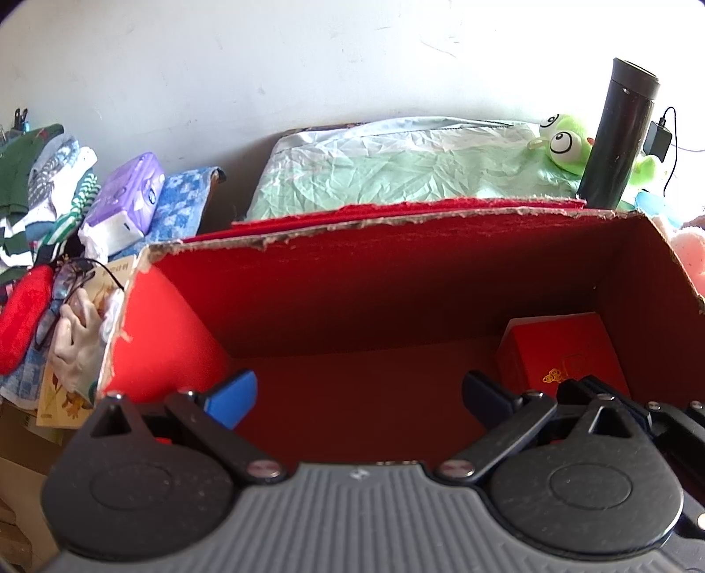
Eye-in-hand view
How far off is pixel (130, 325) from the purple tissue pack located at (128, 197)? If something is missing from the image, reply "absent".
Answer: 32.9 centimeters
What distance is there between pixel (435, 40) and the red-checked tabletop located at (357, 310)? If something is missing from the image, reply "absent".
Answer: absent
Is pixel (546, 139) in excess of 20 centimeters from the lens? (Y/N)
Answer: Y
